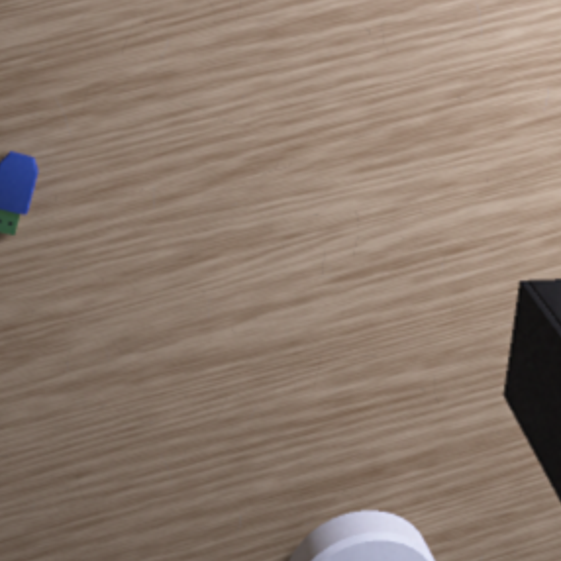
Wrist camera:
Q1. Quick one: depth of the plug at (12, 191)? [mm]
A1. ~341 mm

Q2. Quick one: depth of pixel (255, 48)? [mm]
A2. ~343 mm

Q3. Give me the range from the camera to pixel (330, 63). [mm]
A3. ~354 mm

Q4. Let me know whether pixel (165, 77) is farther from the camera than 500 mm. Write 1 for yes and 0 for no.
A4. 0

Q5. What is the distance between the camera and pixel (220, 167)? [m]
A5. ~0.364 m

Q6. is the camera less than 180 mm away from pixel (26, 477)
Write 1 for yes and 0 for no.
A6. 0

